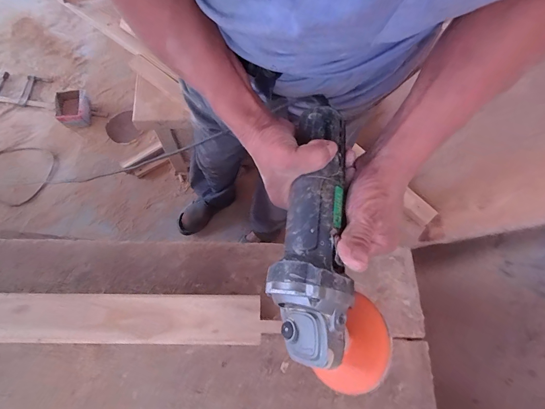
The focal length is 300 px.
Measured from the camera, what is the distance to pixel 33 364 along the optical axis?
45.6cm

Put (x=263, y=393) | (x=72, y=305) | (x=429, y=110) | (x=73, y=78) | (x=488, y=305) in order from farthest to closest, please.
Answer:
(x=73, y=78), (x=488, y=305), (x=263, y=393), (x=72, y=305), (x=429, y=110)

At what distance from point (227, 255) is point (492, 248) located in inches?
27.48

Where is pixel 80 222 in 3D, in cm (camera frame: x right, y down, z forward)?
(-81.4, 7.4, 120.2)

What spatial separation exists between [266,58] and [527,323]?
869 mm

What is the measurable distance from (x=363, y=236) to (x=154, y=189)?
1171mm

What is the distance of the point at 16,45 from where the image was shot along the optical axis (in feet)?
4.706

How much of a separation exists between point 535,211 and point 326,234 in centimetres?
54.7

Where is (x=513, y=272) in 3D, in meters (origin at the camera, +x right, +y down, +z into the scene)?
(0.552, 0.155, 0.775)

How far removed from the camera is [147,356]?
0.483 meters

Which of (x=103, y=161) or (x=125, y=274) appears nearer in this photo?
(x=125, y=274)

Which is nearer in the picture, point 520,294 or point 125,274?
point 125,274

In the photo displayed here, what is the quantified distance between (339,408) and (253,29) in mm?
540

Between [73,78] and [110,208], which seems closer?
[110,208]

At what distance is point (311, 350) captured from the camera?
0.274 meters

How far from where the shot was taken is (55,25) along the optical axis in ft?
4.868

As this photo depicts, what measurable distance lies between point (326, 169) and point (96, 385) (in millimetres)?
486

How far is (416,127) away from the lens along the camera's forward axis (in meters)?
0.315

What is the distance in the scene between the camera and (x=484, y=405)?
0.835m

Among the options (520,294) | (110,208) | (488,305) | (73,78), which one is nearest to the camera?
(520,294)

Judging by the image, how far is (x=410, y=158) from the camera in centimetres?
31.1

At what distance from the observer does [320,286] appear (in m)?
0.263

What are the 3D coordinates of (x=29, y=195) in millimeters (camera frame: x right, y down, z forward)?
(-1049, -38, 1197)
